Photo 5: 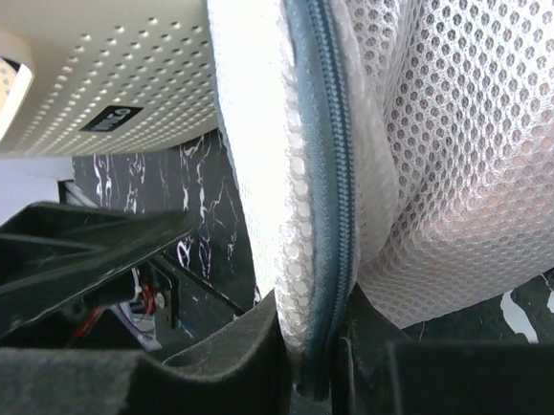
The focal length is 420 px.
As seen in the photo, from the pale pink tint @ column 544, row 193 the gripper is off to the left.
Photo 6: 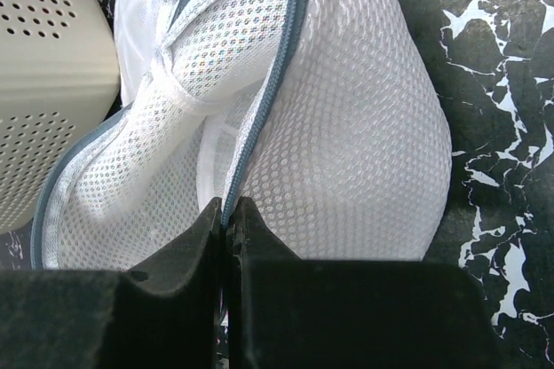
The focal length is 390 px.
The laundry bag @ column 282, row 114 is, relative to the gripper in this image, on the right.
